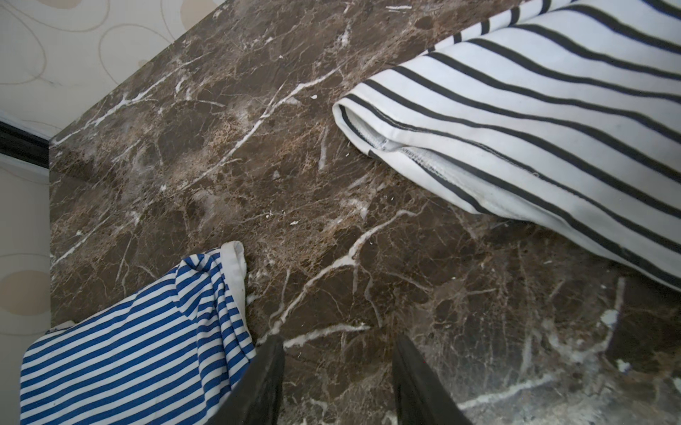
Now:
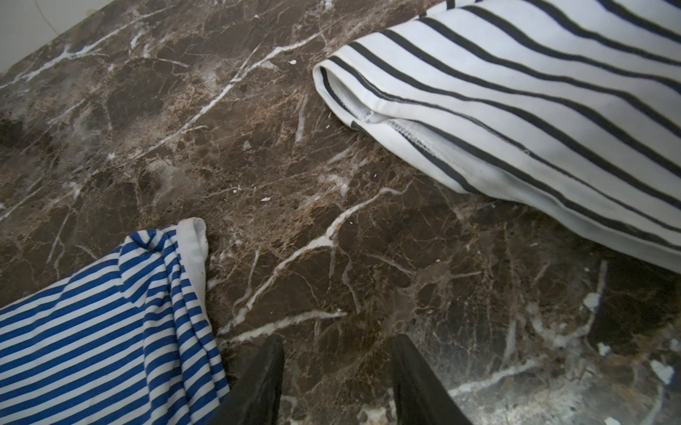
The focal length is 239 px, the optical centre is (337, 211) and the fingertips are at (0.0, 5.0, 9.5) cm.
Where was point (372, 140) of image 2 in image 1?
[388, 166]
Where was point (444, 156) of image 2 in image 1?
[456, 180]
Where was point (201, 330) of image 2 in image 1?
[244, 340]
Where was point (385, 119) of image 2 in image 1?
[400, 147]
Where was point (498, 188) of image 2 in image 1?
[508, 209]
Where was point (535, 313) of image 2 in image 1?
[551, 329]
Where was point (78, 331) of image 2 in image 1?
[145, 339]
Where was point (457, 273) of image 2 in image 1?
[472, 290]
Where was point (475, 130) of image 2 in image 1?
[484, 156]
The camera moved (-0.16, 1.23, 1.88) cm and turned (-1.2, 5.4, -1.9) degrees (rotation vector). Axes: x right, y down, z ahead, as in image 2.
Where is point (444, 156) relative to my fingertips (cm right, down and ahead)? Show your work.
In image 1: (456, 180)
Lens distortion: small
With the camera's turn undone = (456, 180) rotated by (1.2, -5.4, 1.9) degrees = (430, 180)
Shift in y = 180 - 156 = 24 px
Pixels from centre = 180 - 211 = -31 px
Depth = (focal length × move down - pixels from centre × move ahead) / shift = (239 × 1.23 - (-31) × 1.88) / 24 = (293.97 - (-58.28)) / 24 = 352.25 / 24 = 14.7 cm
Right of the camera ≈ 6.6 cm
Down from the camera ≈ -3.2 cm
From the fingertips = (right, down, depth) - fingertips = (6.6, -3.2, 14.7) - (0.0, 5.0, 9.5) = (6.6, -8.2, 5.2) cm
Between the fingers? no
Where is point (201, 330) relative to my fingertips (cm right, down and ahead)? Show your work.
In image 1: (244, 340)
Lens distortion: small
With the camera's turn undone = (244, 340) rotated by (1.2, -5.4, 1.9) degrees = (214, 335)
Shift in x = 214 - 201 = 13 px
Pixels from centre = 214 - 337 = -123 px
Depth = (focal length × move right - pixels from centre × move ahead) / shift = (239 × (-0.16) - (-123) × 1.88) / 13 = (-38.24 - (-231.24)) / 13 = 193 / 13 = 14.8 cm
Right of the camera ≈ -8.4 cm
Down from the camera ≈ 6.9 cm
From the fingertips = (right, down, depth) - fingertips = (-8.4, 6.9, 14.8) - (0.0, 5.0, 9.5) = (-8.4, 1.9, 5.3) cm
Between the fingers? no
